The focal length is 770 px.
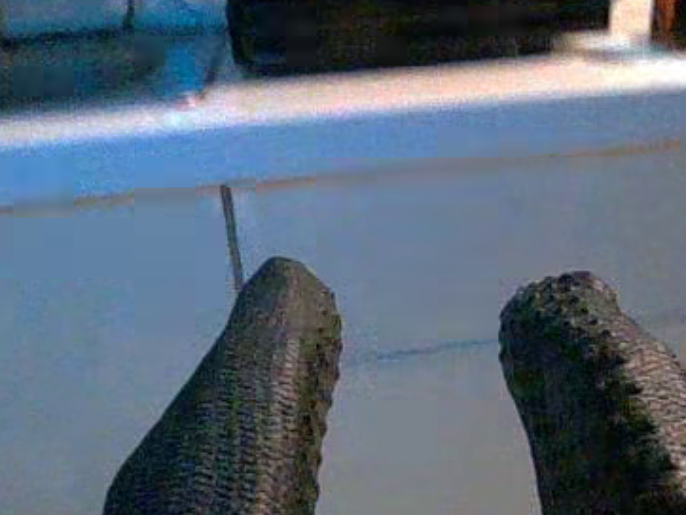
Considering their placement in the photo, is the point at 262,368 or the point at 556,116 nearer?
the point at 262,368

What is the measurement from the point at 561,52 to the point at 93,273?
342 mm

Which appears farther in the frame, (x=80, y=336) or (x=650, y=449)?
(x=80, y=336)

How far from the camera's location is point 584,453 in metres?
0.075

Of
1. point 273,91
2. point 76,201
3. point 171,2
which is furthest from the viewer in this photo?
point 171,2

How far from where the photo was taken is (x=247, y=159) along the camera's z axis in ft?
1.362

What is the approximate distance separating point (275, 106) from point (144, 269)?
0.118 meters

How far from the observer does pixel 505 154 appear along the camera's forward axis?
426 mm

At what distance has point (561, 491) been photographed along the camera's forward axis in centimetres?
8.1

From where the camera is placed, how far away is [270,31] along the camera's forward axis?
1.699 ft

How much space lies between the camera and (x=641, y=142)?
1.411 ft

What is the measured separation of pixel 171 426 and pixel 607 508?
0.132 ft

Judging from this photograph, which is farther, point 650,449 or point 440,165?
point 440,165

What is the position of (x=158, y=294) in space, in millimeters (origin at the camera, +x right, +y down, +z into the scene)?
(-105, 21, 442)

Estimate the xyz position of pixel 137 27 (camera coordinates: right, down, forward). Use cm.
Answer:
(-22.8, -25.7, 85.1)

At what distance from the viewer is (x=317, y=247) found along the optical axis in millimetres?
440

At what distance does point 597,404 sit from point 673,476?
0.041ft

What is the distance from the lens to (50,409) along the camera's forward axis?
0.463 metres

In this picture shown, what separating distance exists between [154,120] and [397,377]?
0.211 m

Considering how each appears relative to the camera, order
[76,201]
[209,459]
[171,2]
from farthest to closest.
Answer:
[171,2] > [76,201] > [209,459]

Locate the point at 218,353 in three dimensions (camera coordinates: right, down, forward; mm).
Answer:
(-12, 10, 78)

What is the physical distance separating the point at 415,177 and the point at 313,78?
0.413ft

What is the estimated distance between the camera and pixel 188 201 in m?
0.422
